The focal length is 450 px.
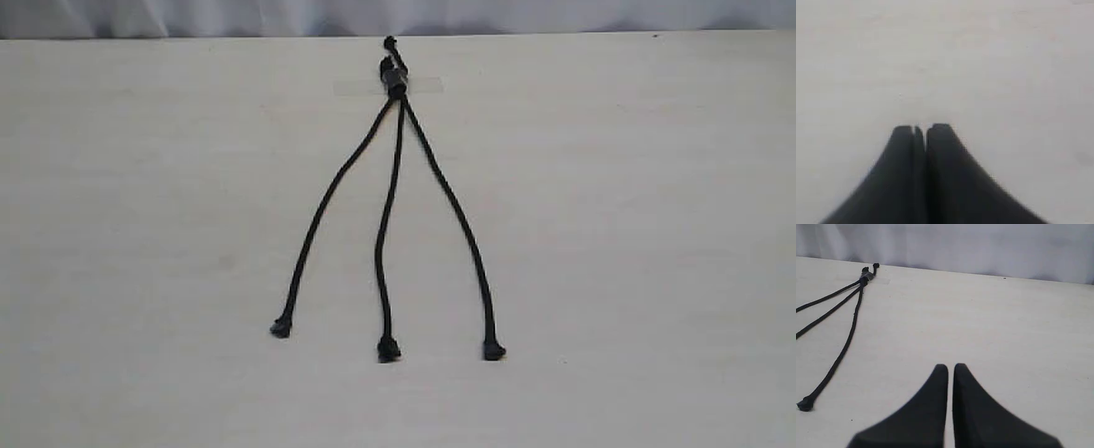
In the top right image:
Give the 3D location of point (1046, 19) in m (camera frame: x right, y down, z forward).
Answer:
(0.124, -0.112, 0.552)

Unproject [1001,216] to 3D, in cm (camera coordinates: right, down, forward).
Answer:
(0.9, 1.6, 7.5)

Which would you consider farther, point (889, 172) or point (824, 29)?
point (824, 29)

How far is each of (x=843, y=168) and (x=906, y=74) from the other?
135 mm

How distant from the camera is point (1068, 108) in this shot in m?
0.43

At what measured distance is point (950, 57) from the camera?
0.49m

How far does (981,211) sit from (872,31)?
0.48 metres

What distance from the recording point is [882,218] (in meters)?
0.07

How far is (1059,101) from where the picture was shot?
1.428 ft

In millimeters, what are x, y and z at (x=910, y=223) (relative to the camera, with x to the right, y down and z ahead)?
(-5, 17, 74)

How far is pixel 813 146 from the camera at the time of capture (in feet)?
1.27

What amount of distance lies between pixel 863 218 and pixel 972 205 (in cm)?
1.8

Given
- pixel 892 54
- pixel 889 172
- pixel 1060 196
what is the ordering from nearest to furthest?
pixel 889 172 → pixel 1060 196 → pixel 892 54

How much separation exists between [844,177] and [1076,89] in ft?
0.77

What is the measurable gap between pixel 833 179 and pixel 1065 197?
6.91 inches

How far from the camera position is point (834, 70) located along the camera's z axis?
471mm

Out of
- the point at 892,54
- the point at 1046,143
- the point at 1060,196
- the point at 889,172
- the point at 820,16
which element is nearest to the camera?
the point at 889,172

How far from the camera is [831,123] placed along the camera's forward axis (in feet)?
1.34

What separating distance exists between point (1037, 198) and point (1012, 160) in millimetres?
40

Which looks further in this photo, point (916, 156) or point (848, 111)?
point (848, 111)

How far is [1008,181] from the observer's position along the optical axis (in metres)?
0.36

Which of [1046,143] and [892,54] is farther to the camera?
[892,54]

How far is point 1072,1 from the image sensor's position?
1.928 feet
